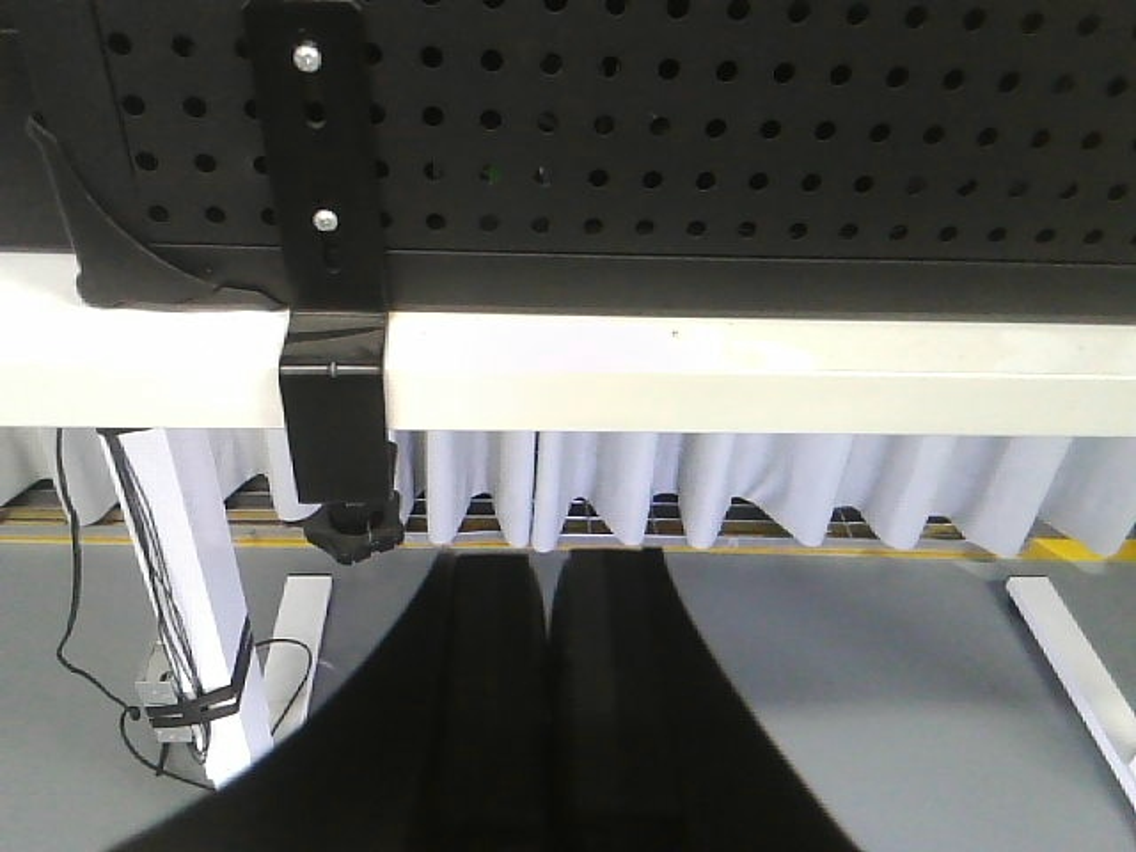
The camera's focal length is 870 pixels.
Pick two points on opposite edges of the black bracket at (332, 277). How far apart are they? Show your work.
Physical size ≈ 2.8 cm
Endpoints: (289, 282), (383, 273)
Size in the image = √((383 - 289)² + (282 - 273)²) = 94 px
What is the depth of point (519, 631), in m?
0.092
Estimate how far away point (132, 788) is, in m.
1.016
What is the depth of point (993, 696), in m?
1.186
